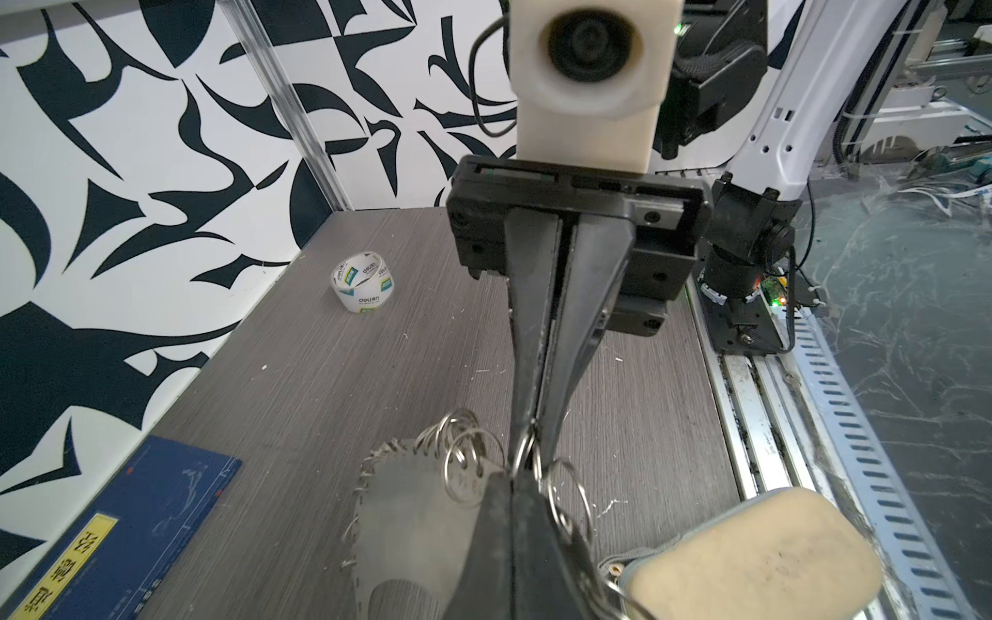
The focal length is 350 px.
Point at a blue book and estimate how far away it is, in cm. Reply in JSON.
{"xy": [98, 573], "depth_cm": 33.9}
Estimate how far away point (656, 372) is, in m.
0.405
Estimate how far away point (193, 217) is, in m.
0.548
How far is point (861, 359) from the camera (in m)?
0.376
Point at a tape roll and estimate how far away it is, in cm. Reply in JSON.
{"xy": [363, 278], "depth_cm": 57.0}
